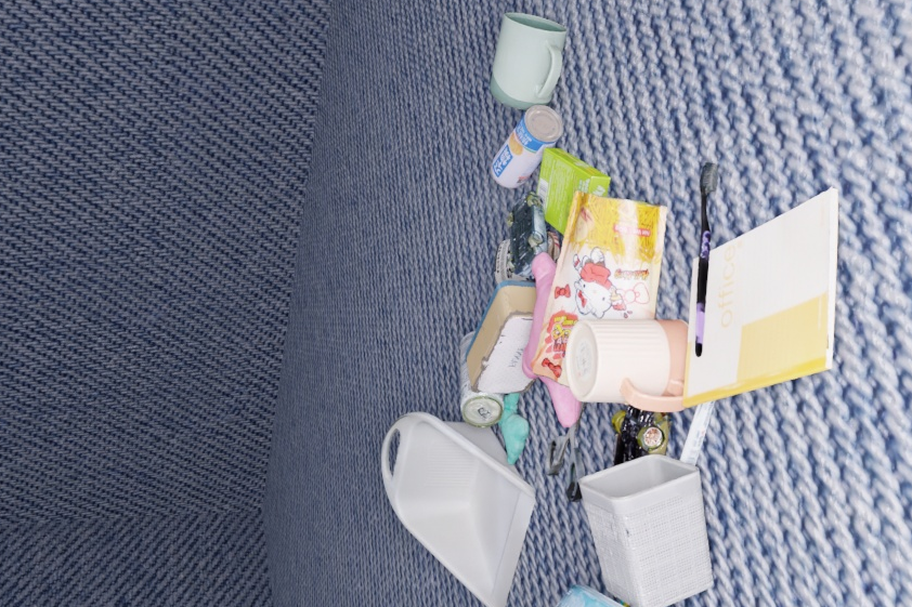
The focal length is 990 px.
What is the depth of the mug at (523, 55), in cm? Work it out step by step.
Edges: (538, 16), (517, 109)
True size ≈ 12.0 cm
Apparent size = √((538 - 517)² + (109 - 16)²) = 95 px
Distance = focal length × true size / apparent size = 990 × 12.0 / 95 = 125.1 cm
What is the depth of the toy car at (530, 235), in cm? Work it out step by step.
Edges: (529, 192), (528, 278)
True size ≈ 10.6 cm
Apparent size = √((529 - 528)² + (278 - 192)²) = 86 px
Distance = focal length × true size / apparent size = 990 × 10.6 / 86 = 122.0 cm
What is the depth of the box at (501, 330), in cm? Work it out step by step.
Edges: (506, 280), (498, 394)
True size ≈ 14.4 cm
Apparent size = √((506 - 498)² + (394 - 280)²) = 114 px
Distance = focal length × true size / apparent size = 990 × 14.4 / 114 = 125.1 cm
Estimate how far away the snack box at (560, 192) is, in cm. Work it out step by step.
Edges: (542, 157), (607, 195)
True size ≈ 9.1 cm
Apparent size = √((607 - 542)² + (195 - 157)²) = 75 px
Distance = focal length × true size / apparent size = 990 × 9.1 / 75 = 120.1 cm
